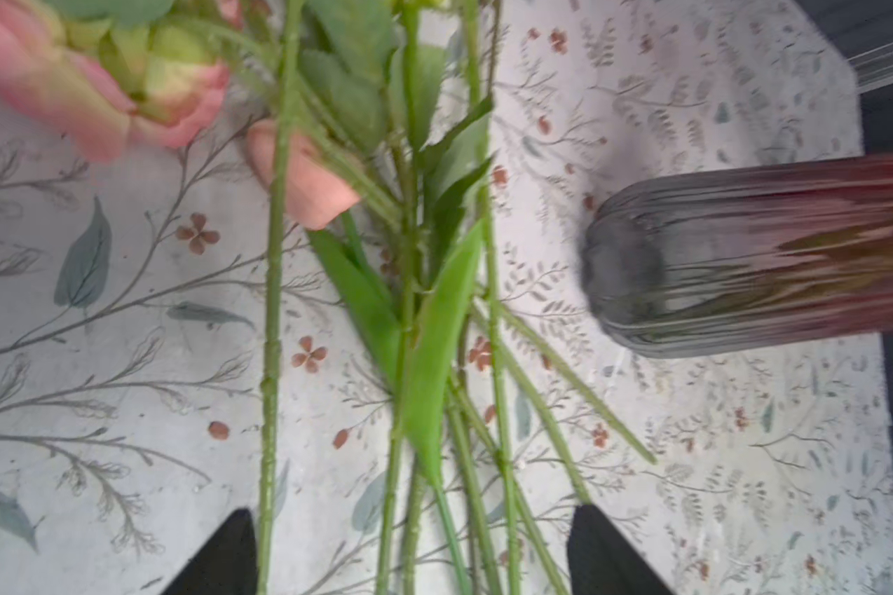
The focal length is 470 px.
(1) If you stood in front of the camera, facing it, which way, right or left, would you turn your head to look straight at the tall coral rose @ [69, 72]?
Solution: Right.
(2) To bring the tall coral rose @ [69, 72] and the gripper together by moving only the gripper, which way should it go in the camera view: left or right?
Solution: Left.
